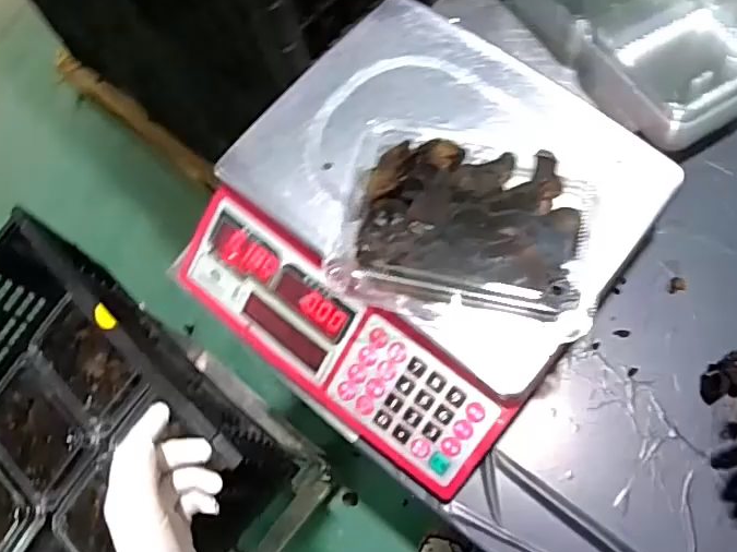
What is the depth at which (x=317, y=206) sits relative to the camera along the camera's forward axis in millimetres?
490

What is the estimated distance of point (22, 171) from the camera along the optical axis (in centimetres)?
170.4

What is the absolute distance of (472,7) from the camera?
659mm

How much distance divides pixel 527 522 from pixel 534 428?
0.248ft

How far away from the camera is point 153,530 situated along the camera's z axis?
37.4 cm

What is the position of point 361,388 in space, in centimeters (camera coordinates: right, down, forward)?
(-0.6, 8.5, 50.2)

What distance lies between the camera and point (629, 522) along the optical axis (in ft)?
1.56

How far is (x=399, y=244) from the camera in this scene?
0.42m

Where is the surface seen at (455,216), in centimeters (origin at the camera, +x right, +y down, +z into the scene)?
(5.4, -3.7, 41.5)

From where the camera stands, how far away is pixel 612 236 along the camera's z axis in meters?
0.44

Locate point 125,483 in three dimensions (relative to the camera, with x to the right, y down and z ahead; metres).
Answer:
(-0.162, 0.129, 0.401)

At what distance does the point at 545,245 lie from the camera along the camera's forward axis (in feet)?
1.34

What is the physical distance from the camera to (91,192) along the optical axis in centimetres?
161.9
